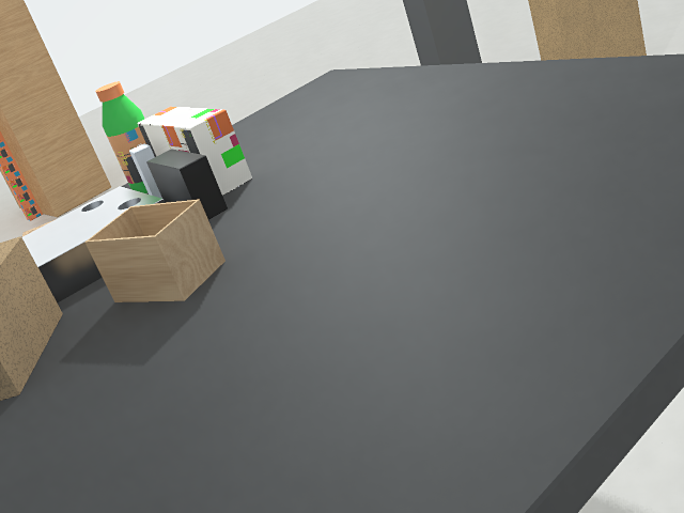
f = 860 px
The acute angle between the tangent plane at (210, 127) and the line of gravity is 0°.
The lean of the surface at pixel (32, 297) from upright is 0°.
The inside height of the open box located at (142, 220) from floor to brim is 0.06 metres.
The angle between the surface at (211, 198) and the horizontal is 90°.
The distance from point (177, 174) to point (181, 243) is 0.15 metres.
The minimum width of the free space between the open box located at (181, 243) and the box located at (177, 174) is 0.08 metres.
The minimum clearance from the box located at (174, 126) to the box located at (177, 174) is 0.01 metres.
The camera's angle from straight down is 65°.
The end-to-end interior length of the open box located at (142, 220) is 0.08 metres.
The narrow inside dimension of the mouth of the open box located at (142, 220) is 0.06 metres.
